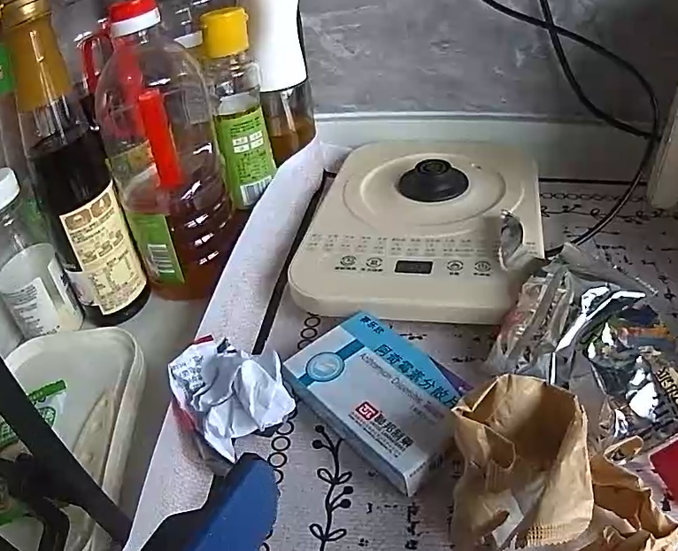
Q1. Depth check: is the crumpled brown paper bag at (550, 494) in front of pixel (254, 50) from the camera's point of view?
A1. Yes

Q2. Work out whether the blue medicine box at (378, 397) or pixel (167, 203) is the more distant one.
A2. Pixel (167, 203)

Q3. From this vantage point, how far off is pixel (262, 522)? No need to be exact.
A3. 11 centimeters

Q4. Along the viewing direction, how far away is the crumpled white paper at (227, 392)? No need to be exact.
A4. 27 centimeters

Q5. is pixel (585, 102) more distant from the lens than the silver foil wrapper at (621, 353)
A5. Yes

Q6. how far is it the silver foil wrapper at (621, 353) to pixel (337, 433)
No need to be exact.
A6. 16 centimeters

